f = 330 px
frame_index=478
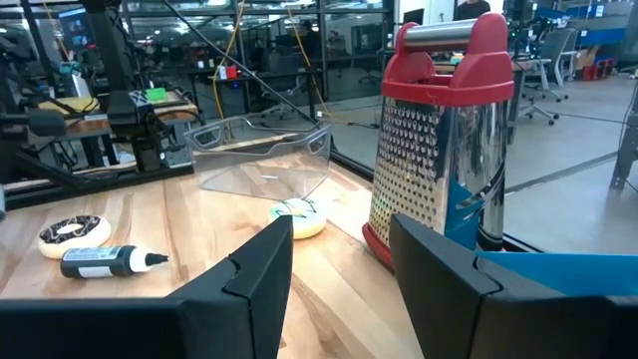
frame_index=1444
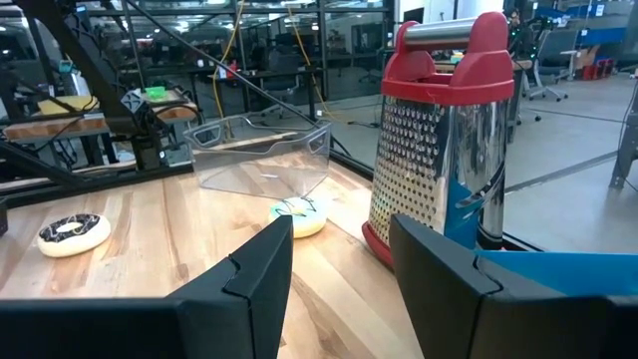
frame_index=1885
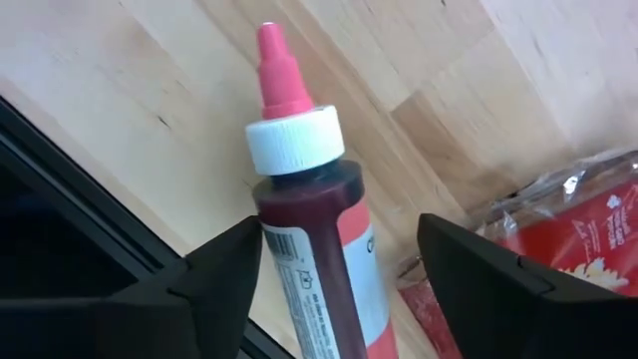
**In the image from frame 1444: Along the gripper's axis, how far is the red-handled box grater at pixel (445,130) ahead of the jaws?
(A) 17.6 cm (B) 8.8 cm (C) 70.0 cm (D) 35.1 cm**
A

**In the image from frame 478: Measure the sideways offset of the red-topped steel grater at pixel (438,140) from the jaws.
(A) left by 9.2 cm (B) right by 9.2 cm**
B

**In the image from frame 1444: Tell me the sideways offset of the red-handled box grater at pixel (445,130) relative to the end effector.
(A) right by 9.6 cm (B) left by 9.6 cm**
A

